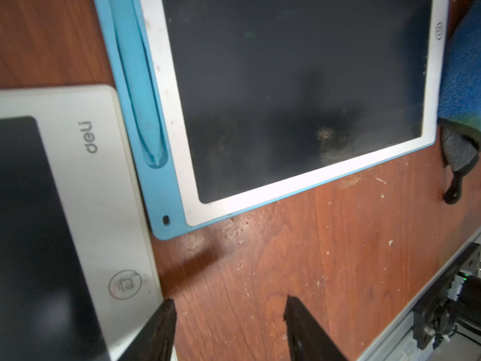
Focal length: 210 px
The vertical component of the white-framed tablet at (x=53, y=285)'s offset from the gripper axis, in the wrist image, is 2cm up.
The left/right gap between the gripper fingers and the white-framed tablet at (x=53, y=285) measures 7cm to the left.
